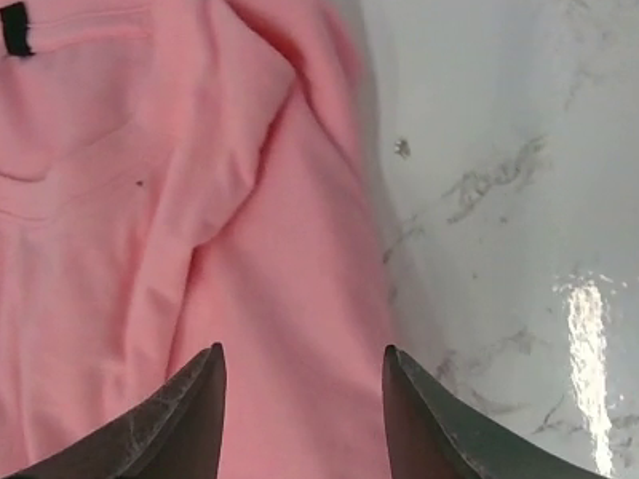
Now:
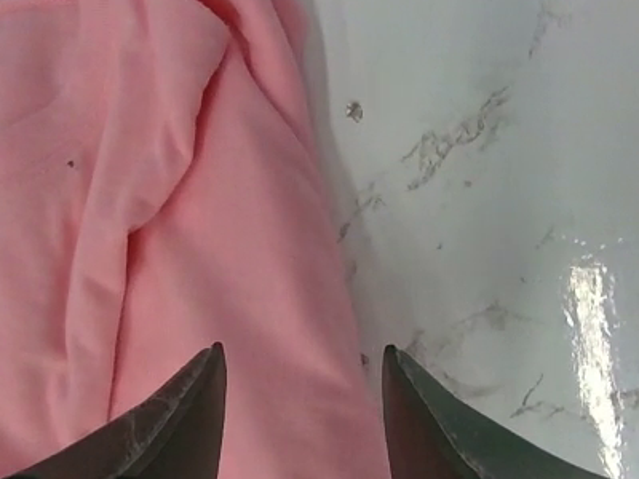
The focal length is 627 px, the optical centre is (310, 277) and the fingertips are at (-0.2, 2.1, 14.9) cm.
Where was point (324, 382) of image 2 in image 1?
[365, 393]
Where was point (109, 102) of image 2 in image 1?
[179, 130]
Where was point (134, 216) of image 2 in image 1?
[199, 235]
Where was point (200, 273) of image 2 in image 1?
[255, 289]
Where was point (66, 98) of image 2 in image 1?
[138, 123]
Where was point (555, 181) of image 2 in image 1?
[583, 222]
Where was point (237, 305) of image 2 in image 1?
[288, 320]
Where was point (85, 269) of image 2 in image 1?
[149, 280]
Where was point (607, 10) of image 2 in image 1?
[638, 72]
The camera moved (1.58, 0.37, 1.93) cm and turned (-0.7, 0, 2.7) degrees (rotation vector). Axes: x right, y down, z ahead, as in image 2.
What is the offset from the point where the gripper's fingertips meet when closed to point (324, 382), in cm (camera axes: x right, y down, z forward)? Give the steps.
Match in image 1: (365, 393)
Lens distortion: small
Corrected for the turn = (365, 393) rotated by (0.7, 0, -2.7) degrees = (370, 382)
Parallax in x = 370 - 324 = 46 px
Pixels from centre = 370 - 310 = 60 px
Depth = (focal length * move right - pixels from centre * move ahead) / parallax = (627 * 1.58 - 60 * 1.93) / 46 = (990.66 - 115.8) / 46 = 874.86 / 46 = 19.0 cm
Right of the camera = (x - centre x) * depth / focal length = (324 - 310) * 19.0 / 627 = 0.4 cm
Down from the camera = (y - centre y) * depth / focal length = (382 - 277) * 19.0 / 627 = 3.2 cm
From the fingertips = (right, down, depth) - fingertips = (0.4, 3.2, 19.0) - (-0.2, 2.1, 14.9) = (0.6, 1.1, 4.1) cm
Is that point where the fingertips would close? no
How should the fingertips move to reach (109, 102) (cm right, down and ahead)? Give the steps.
Match in image 1: (179, 130)
Lens distortion: small
Corrected for the turn = (179, 130) rotated by (0.7, 0, -2.7) degrees = (172, 128)
Parallax in x = 172 - 109 = 63 px
Pixels from centre = 172 - 310 = -138 px
Depth = (focal length * move right - pixels from centre * move ahead) / parallax = (627 * 1.58 - (-138) * 1.93) / 63 = (990.66 - (-266.34)) / 63 = 1257 / 63 = 20.0 cm
Right of the camera = (x - centre x) * depth / focal length = (109 - 310) * 20.0 / 627 = -6.4 cm
Down from the camera = (y - centre y) * depth / focal length = (102 - 277) * 20.0 / 627 = -5.6 cm
From the fingertips = (right, down, depth) - fingertips = (-6.4, -5.6, 20.0) - (-0.2, 2.1, 14.9) = (-6.2, -7.7, 5.1) cm
Is that point where the fingertips would close? no
